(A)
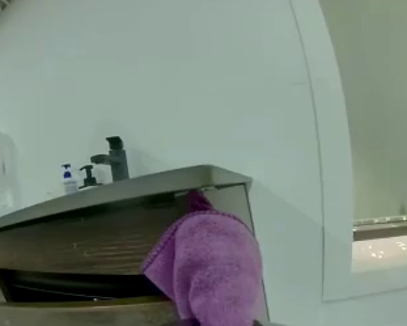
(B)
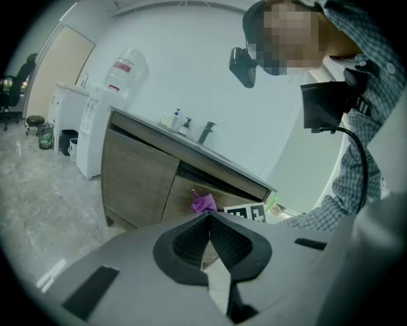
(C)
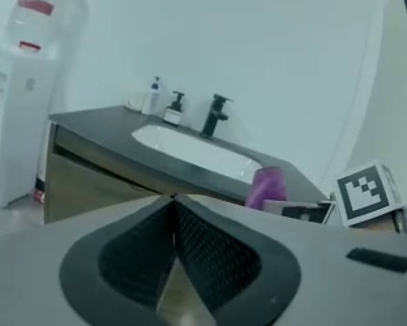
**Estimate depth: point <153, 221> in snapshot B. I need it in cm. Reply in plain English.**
The camera is 40.3 centimetres from point <153, 221> in snapshot B.

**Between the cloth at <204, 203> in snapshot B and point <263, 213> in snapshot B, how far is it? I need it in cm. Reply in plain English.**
Around 18.1 centimetres.

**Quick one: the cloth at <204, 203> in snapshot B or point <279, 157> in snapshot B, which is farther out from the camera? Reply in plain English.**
Point <279, 157> in snapshot B is the more distant one.

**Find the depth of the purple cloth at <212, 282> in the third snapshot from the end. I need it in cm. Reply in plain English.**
About 8.4 centimetres.

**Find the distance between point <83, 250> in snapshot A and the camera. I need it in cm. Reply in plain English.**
I'd say 14.3 centimetres.

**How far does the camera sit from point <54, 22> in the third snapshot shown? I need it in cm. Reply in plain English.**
Around 62.4 centimetres.

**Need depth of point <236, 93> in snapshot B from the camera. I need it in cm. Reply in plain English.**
About 69.3 centimetres.

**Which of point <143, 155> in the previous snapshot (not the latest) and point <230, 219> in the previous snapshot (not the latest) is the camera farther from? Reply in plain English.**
Point <143, 155> in the previous snapshot (not the latest) is the more distant one.

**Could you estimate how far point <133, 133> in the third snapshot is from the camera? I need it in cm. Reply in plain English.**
Maybe 56.4 centimetres.

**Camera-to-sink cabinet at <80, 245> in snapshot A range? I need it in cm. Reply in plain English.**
That's 14.4 centimetres.

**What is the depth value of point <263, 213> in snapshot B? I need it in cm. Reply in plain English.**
Roughly 19.7 centimetres from the viewpoint.

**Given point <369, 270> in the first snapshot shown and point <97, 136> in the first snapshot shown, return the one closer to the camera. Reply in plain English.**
Point <369, 270> in the first snapshot shown is in front.

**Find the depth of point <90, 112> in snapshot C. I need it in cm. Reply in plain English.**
Its depth is about 55.2 centimetres.

